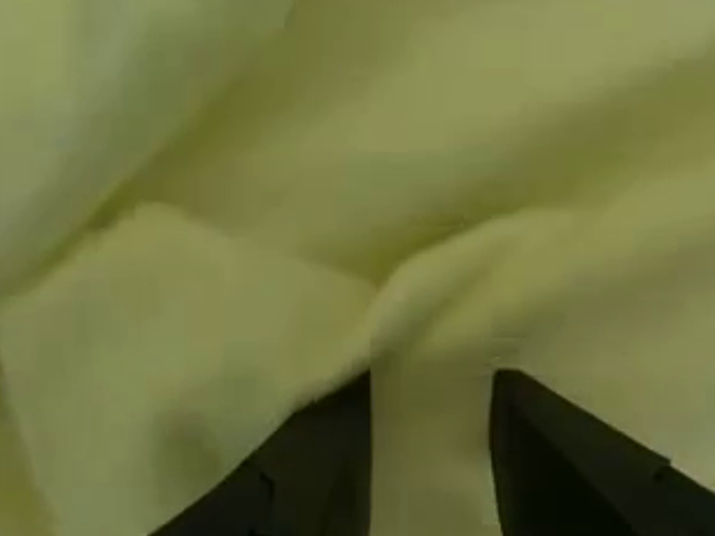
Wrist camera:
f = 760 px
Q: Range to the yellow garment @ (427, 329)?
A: 12.9cm.
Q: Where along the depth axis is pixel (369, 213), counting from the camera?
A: 12.9cm.
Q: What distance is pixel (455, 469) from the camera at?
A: 13.3cm.
